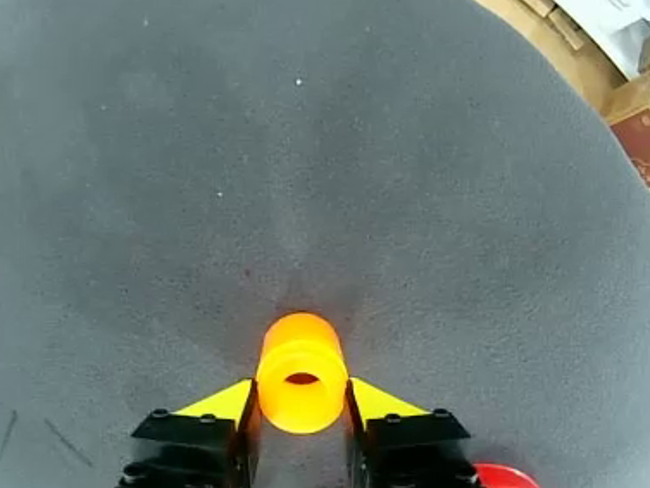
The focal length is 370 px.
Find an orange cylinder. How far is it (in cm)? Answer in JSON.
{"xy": [302, 340], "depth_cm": 12.3}
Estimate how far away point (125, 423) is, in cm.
14.4
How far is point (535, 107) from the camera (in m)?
0.158
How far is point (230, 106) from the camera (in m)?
0.152
